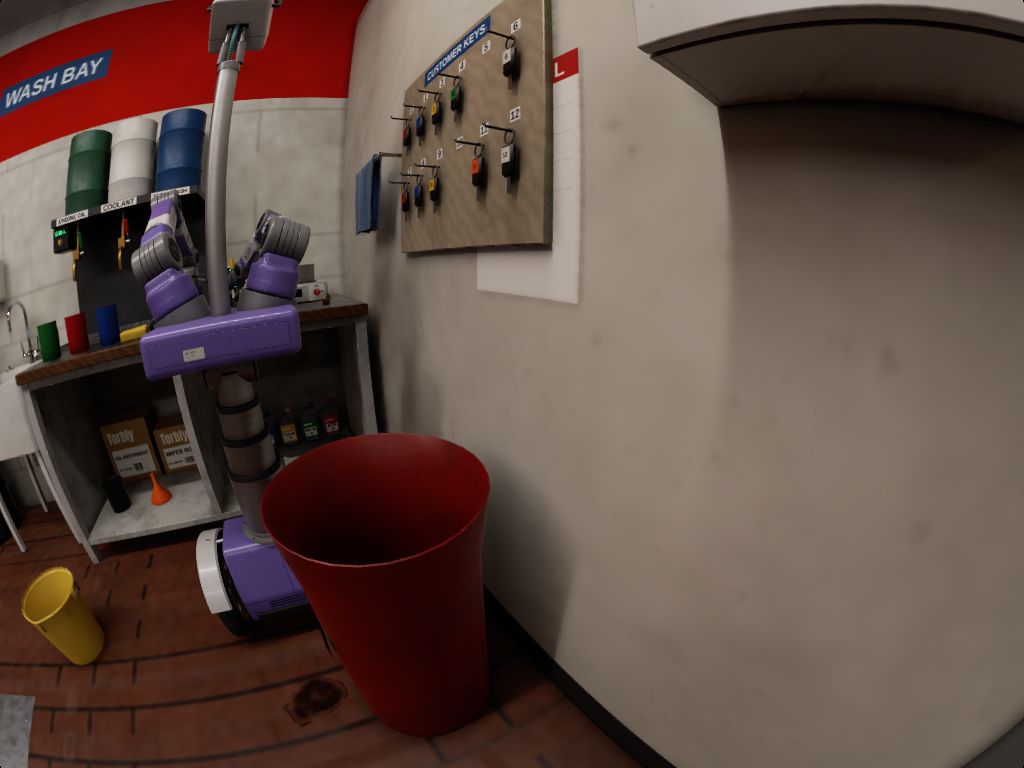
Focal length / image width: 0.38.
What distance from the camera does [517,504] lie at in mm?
816

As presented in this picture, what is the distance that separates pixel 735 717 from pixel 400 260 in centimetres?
142.0

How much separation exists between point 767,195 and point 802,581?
1.398 ft

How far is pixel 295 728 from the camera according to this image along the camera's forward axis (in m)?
0.60

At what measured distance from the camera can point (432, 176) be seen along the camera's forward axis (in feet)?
2.77

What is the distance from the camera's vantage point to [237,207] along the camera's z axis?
5.000 ft

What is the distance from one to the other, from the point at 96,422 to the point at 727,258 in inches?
103.05

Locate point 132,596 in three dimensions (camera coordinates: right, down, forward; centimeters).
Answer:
(-148.3, 83.0, 80.3)

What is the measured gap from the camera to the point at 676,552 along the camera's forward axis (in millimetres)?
474

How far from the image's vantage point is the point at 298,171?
165.5 centimetres

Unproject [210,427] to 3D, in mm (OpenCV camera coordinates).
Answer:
(-1394, 201, 1393)

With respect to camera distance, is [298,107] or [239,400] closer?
[239,400]

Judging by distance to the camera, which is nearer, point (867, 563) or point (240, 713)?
point (867, 563)

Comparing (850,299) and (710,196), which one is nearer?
(850,299)

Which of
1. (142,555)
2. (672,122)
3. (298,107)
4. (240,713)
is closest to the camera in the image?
(672,122)

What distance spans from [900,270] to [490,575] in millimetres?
1126

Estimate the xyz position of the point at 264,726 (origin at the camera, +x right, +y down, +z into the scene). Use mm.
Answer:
(-660, 914, 577)

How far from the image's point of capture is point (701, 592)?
17.35 inches

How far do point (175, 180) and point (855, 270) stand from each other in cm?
218.8

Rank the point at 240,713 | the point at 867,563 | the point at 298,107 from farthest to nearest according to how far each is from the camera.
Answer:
the point at 298,107 → the point at 240,713 → the point at 867,563

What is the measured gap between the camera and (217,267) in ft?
2.16

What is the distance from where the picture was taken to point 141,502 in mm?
1169

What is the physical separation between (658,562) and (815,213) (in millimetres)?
498
